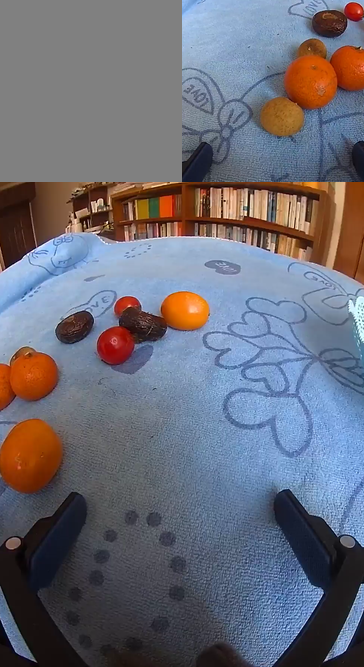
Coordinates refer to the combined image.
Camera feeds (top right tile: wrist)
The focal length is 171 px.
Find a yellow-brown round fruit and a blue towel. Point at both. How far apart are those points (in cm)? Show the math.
Yellow-brown round fruit: at (282, 116), depth ≈ 10.1 cm
Blue towel: at (199, 52), depth ≈ 16.7 cm
Gap in the image plane ≈ 10.7 cm
Depth gap = 16.7 - 10.1 = 6.6 cm
Total distance = sqrt(gap in the image plane^2 + depth gap^2) = sqrt(10.7^2 + 6.6^2) = 12.6 cm
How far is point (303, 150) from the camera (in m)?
0.106
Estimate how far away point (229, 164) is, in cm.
10.1
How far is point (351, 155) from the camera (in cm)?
10.2
